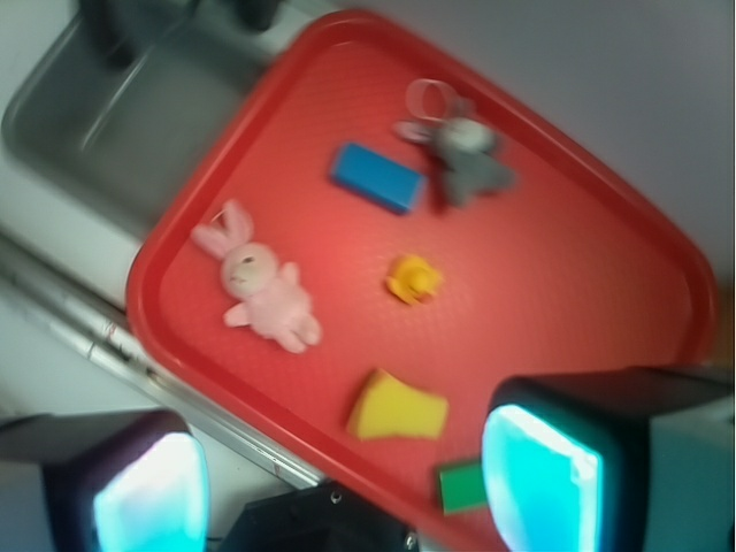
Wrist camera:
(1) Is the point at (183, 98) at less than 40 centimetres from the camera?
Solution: yes
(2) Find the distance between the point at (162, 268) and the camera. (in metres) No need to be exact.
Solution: roughly 0.25 metres
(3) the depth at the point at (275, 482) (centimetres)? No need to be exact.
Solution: roughly 26 centimetres
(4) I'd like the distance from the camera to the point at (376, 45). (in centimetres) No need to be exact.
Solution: roughly 28 centimetres
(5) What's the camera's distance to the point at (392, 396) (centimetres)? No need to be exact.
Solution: roughly 23 centimetres
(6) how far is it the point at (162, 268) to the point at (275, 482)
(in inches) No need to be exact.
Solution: roughly 7 inches
